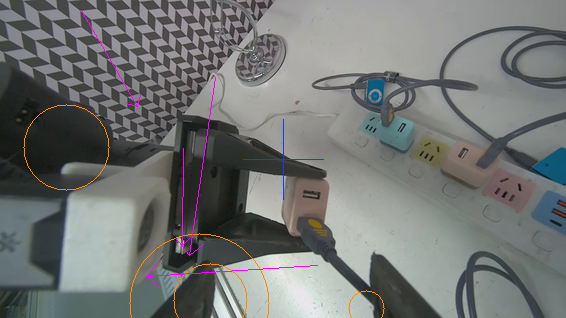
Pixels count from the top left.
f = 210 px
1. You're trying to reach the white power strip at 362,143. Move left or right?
Hmm, right.
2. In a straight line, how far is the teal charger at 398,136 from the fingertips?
It measures 262 millimeters.
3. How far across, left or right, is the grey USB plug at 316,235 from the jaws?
17 millimeters right to line up with the grey USB plug at 316,235.
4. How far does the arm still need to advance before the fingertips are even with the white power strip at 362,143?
Estimated 239 millimeters.
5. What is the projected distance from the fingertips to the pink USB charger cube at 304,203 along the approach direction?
52 millimeters.
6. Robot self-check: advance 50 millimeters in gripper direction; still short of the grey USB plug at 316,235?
No
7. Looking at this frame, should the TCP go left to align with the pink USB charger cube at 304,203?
No
